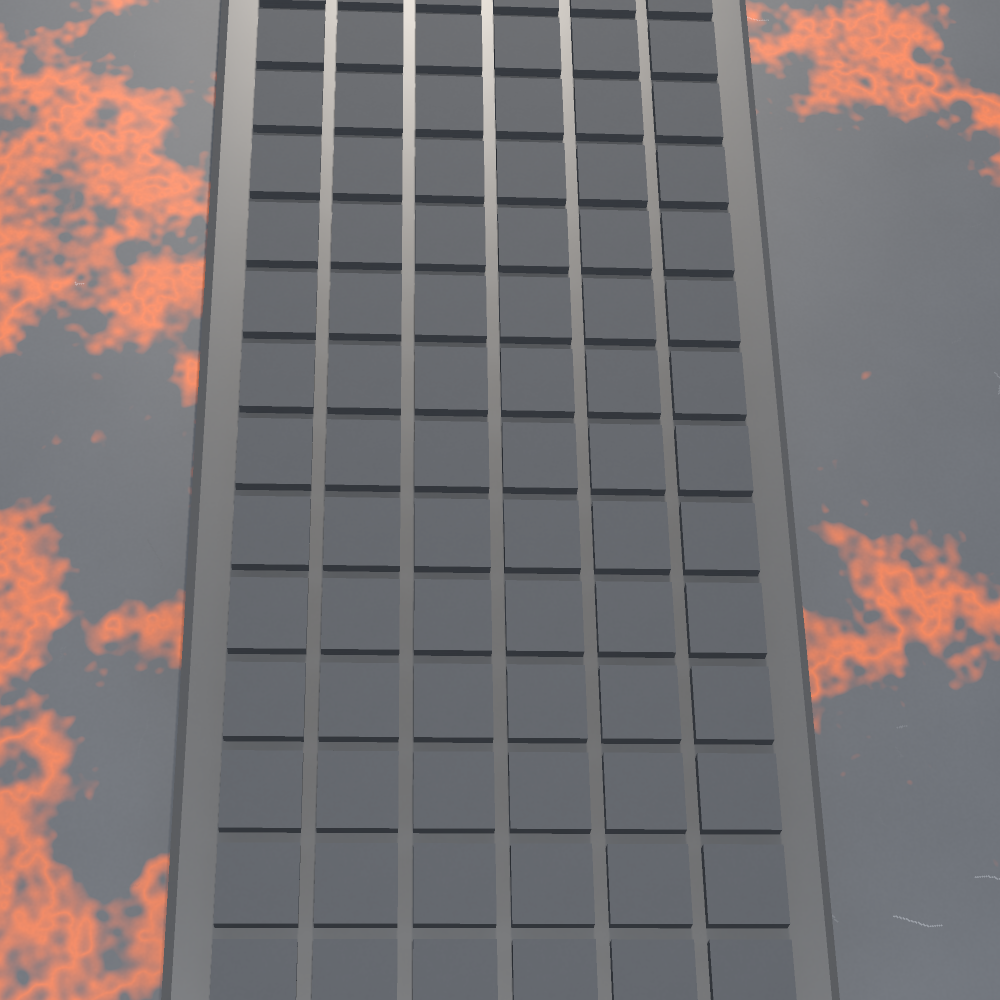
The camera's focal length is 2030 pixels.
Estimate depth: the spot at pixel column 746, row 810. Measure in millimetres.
403 mm
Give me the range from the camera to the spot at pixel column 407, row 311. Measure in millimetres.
456 mm
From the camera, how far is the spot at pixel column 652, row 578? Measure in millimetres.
429 mm
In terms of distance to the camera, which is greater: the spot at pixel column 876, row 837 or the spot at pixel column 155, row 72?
The spot at pixel column 155, row 72
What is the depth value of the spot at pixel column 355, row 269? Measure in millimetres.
461 mm
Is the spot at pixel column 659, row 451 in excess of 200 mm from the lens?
Yes
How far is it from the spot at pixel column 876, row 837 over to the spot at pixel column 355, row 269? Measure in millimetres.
170 mm
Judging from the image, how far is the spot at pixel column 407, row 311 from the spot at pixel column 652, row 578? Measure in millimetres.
84 mm
